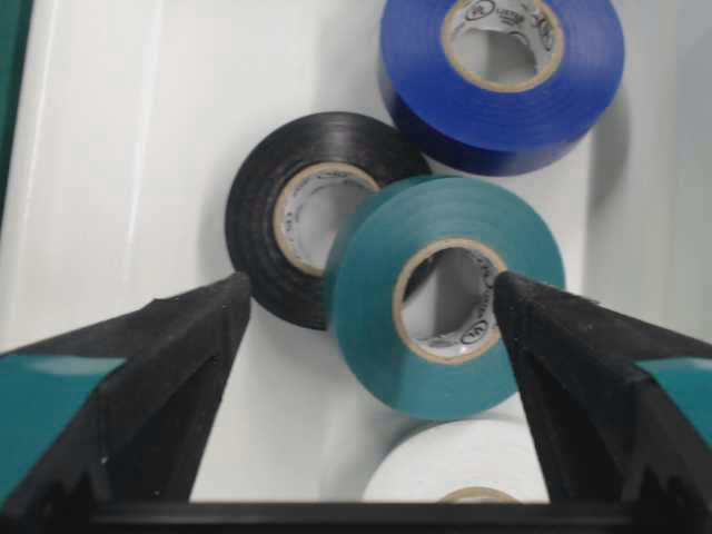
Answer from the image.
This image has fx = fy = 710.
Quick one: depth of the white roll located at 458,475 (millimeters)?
About 206 millimeters
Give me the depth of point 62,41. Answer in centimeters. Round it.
About 25 centimeters
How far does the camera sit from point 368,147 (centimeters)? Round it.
About 22 centimeters
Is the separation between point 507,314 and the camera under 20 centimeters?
Yes
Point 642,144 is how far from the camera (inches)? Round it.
About 9 inches
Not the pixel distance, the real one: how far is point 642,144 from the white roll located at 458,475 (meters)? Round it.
About 0.12 meters
